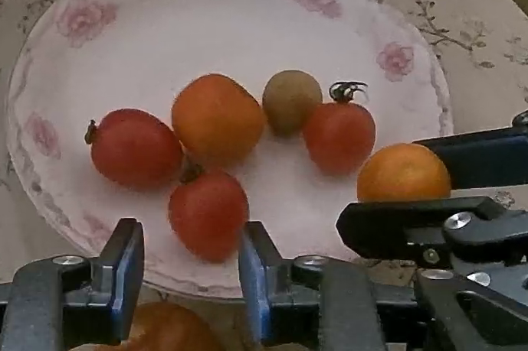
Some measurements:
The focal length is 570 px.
**Question:** For the pink-flowered plate at (x=161, y=19) to reach the red cherry tomato at (x=136, y=151), which vertical direction in the image does it need to move?
**Answer:** down

**Question:** For grasp planning: is the width of the red cherry tomato at (x=136, y=151) more than 14 millimetres?
**Answer:** Yes.

**Question:** In which horizontal direction must the pink-flowered plate at (x=161, y=19) be translated to be centred in the frame?
**Answer:** right

